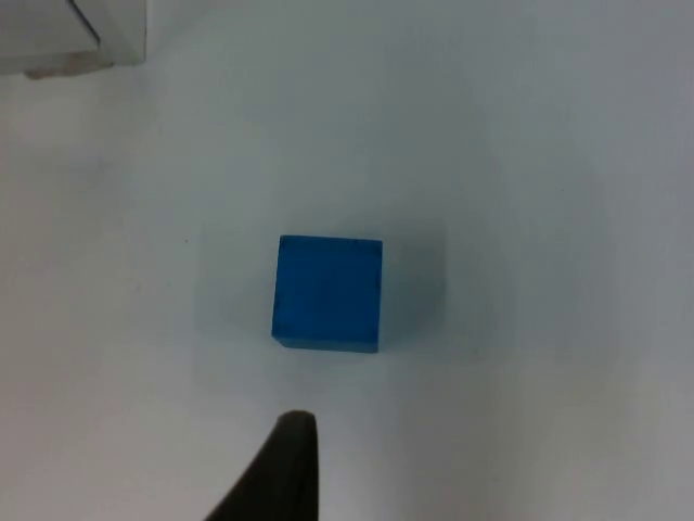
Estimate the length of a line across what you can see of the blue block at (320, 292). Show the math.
True span ≈ 5.0 cm
Endpoints: (275, 289), (381, 297)
Span in the image = sqrt((381 - 275)^2 + (297 - 289)^2) = 106 px
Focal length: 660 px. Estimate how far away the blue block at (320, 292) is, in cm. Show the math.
Distance from the camera = focal length * true span / span in the image = 660 * 5.0 / 106 = 31.1 cm
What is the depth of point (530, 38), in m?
0.39
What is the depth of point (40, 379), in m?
0.36
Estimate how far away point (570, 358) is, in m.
0.35
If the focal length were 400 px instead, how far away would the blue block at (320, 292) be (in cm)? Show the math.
Distance from the camera = focal length * true span / span in the image = 400 * 5.0 / 106 = 18.9 cm
